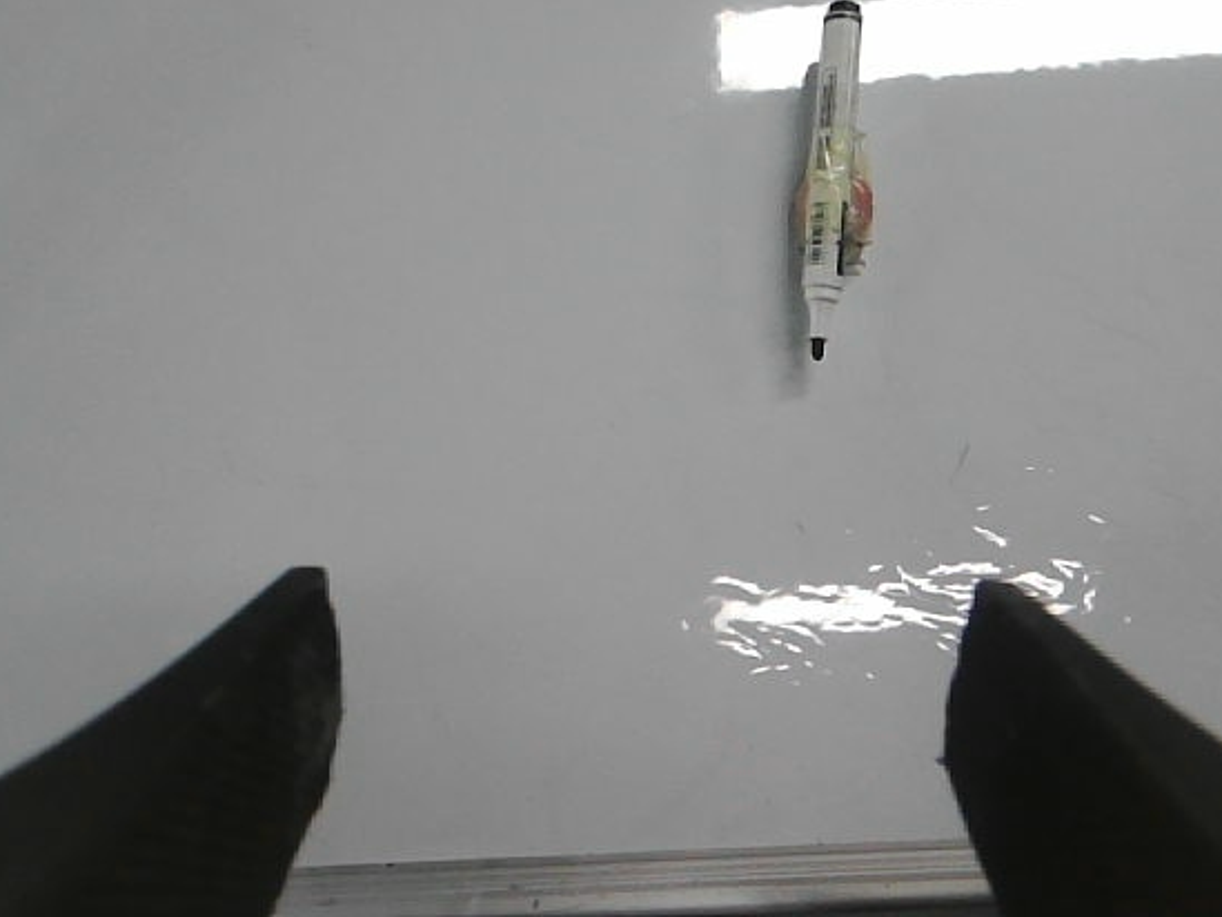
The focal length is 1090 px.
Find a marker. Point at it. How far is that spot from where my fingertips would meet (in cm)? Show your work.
Where the fingertips would meet: at (647, 649), depth ~ 11.6 cm
Marker: at (835, 194), depth ~ 39.9 cm
Ahead = object depth - fingertip depth = 39.9 - 11.6 = 28.3 cm
Right of the fingertips ~ 6.8 cm
Down from the fingertips ~ -8.5 cm
Total distance = sqrt(ahead**2 + right**2 + down**2) = sqrt(28.3**2 + 6.8**2 + (-8.5)**2) = 30.3 cm
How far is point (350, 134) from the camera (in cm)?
43.1
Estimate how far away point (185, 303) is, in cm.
41.3
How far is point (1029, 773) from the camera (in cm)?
9.8
